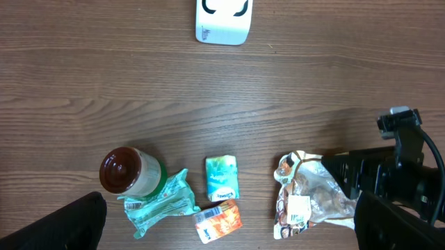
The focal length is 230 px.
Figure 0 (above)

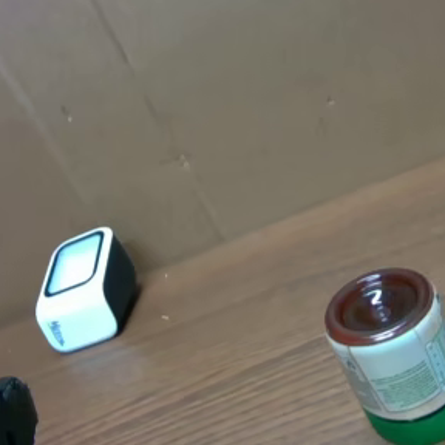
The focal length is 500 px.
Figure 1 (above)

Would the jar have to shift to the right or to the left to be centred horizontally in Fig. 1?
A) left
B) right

A

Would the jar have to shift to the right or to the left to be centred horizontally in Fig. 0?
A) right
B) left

A

